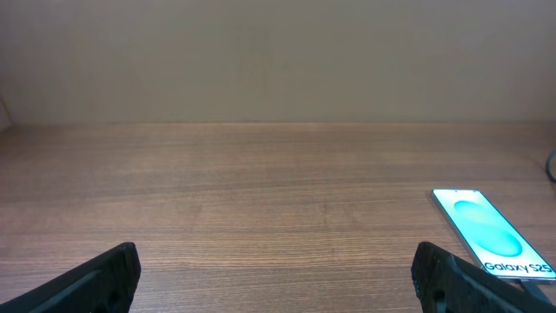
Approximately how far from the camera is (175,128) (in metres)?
0.605

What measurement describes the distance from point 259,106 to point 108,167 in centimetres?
31.5

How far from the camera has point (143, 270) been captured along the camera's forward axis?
293 mm

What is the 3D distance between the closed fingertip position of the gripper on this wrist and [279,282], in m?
0.209

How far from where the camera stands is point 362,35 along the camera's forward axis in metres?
0.555

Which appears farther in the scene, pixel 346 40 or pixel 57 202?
pixel 346 40

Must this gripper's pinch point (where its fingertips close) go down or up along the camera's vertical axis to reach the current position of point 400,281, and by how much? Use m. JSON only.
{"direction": "down", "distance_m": 0.092}

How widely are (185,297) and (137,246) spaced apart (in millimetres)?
97

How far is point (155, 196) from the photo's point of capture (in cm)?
40.1

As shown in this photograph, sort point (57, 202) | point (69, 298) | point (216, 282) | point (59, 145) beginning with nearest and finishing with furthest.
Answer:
point (69, 298), point (216, 282), point (57, 202), point (59, 145)

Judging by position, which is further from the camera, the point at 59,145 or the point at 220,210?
the point at 59,145

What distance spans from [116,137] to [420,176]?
0.567m

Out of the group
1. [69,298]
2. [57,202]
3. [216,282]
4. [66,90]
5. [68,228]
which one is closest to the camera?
[69,298]

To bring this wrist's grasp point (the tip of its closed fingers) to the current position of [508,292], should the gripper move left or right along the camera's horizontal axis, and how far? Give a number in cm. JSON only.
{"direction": "right", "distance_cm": 5.1}

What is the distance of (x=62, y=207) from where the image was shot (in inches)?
14.93

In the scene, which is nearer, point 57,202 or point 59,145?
point 57,202

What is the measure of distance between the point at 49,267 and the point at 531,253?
520mm

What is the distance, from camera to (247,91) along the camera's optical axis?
603 mm

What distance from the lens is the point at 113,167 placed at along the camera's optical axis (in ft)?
1.533

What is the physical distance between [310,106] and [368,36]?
181mm

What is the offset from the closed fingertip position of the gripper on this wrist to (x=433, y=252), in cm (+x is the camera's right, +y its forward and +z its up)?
(4.8, -1.1, 0.5)

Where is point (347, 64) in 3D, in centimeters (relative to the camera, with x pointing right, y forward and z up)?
(14.2, 58.3, 19.3)

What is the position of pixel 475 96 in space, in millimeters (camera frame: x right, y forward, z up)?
(445, 630, 139)

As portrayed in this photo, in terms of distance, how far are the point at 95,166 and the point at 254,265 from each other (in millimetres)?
343

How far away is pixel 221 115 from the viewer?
0.628 meters

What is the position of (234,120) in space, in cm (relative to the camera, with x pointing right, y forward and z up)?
(-9.9, 63.5, 8.4)

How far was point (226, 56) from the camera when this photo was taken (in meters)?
0.566
